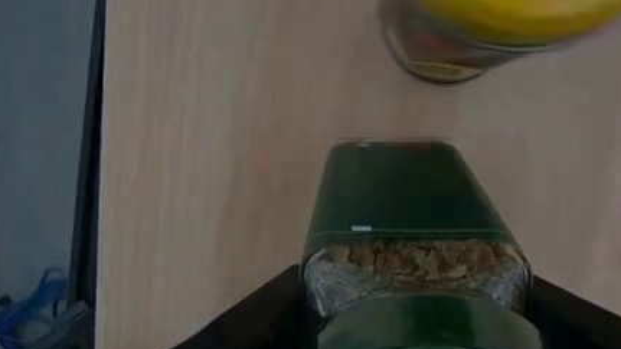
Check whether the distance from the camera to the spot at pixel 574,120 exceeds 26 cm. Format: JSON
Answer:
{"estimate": false}
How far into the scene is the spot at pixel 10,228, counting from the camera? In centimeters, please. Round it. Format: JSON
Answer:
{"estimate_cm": 124}
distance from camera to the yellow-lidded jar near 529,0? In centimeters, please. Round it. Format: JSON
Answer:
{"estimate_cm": 7}
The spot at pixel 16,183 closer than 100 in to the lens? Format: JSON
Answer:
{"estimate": true}
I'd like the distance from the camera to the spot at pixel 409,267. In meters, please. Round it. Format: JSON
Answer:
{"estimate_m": 0.08}
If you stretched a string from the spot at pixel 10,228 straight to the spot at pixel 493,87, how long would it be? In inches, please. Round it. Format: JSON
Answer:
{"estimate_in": 54}
